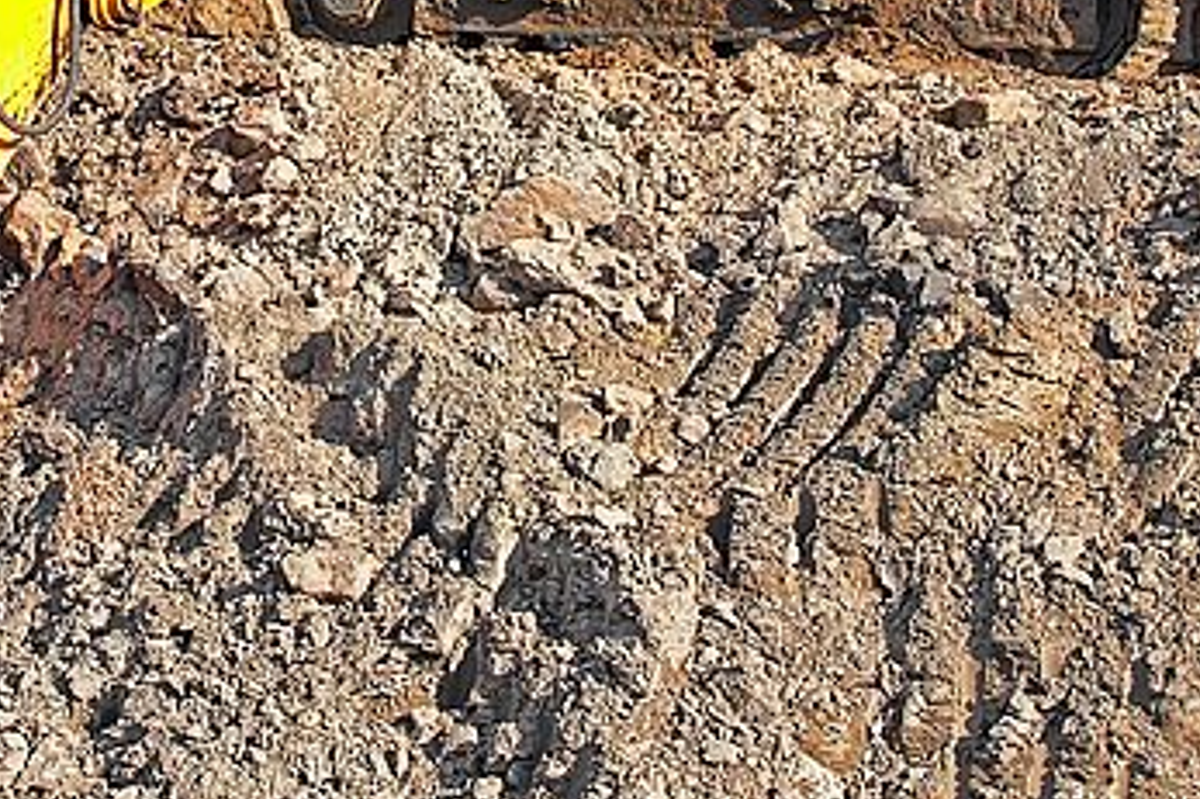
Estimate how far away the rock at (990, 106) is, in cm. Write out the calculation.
Edges: (939, 109), (1041, 108)
True size ≈ 30.2 cm
Size in pixels = √((1041 - 939)² + (109 - 108)²) = 102 px
Focal length ≈ 2950 px
Depth = focal length × true size / size in pixels = 2950 × 30.2 / 102 = 873.4 cm
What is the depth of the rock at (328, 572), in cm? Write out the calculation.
Edges: (279, 572), (376, 572)
True size ≈ 24.0 cm
Size in pixels = 376 - 279 = 97 px
Depth = focal length × true size / size in pixels = 2950 × 24.0 / 97 = 729.9 cm
